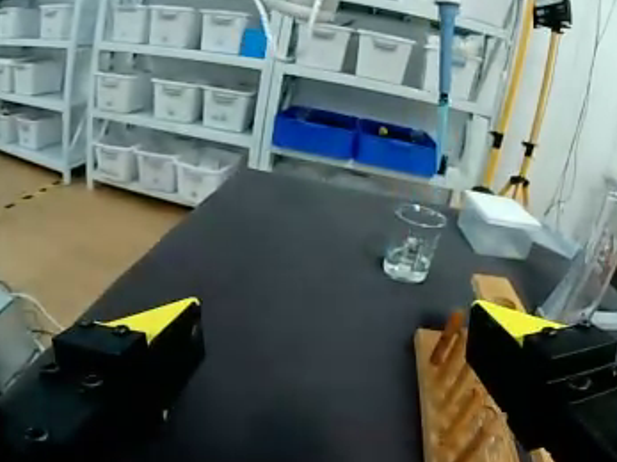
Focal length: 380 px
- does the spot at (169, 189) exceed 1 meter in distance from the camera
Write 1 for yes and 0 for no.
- 1
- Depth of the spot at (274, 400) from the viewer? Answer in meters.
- Its depth is about 0.266 meters.
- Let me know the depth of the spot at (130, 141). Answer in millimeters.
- 2195 millimeters or so.
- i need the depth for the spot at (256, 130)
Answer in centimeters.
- I'd estimate 190.7 centimeters.
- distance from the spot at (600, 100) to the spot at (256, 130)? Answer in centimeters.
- The distance is about 237.7 centimeters.
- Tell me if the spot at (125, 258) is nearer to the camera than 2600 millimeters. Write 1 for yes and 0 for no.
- 1
